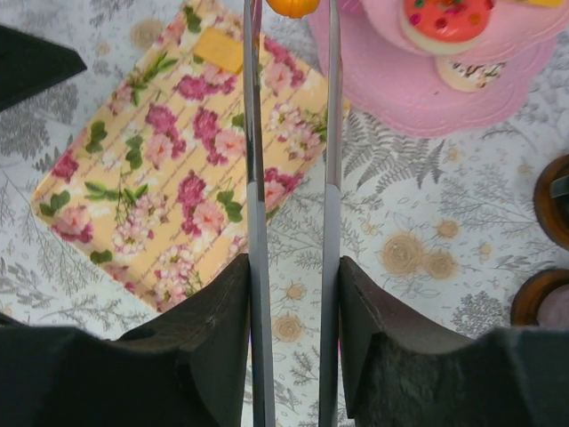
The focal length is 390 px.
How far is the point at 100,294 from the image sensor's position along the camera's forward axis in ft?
1.322

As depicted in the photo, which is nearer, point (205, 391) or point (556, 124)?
point (205, 391)

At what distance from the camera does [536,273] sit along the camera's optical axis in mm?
392

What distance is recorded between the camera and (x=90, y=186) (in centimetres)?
41.2

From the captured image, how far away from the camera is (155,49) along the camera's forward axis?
413 mm

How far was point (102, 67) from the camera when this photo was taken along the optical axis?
42.8 centimetres

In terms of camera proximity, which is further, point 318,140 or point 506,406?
point 318,140

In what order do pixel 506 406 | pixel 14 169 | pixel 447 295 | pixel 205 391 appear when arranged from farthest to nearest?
pixel 14 169 > pixel 447 295 > pixel 205 391 > pixel 506 406

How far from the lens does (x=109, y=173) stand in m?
0.412

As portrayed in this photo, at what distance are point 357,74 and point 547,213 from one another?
0.246 meters

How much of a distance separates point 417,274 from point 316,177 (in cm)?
14.7

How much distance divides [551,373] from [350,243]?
0.374m

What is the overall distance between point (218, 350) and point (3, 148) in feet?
1.507

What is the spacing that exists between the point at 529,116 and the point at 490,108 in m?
0.054

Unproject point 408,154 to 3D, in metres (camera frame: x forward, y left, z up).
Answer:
(0.409, -0.133, 0.063)

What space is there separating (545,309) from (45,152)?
1.772 feet

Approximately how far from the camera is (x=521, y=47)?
29.9 centimetres

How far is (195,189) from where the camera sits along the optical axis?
0.406 metres

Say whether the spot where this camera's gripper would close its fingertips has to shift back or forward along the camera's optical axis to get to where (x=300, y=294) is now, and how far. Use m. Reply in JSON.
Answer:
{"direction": "forward", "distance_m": 0.248}

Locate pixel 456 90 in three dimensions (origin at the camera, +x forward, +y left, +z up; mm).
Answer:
(408, -186, 133)

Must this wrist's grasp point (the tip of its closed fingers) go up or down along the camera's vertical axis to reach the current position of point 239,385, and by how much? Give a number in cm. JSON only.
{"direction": "down", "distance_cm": 2.8}

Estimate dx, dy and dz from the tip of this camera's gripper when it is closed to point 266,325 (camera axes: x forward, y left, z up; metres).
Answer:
(-0.022, 0.010, -0.017)

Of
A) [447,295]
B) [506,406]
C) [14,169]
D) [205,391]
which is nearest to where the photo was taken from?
[506,406]

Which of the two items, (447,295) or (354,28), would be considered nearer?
(447,295)

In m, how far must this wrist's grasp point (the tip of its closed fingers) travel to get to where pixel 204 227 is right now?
0.268

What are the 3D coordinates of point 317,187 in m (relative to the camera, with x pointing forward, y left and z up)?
(0.408, -0.036, 0.028)

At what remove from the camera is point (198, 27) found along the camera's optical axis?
0.426m
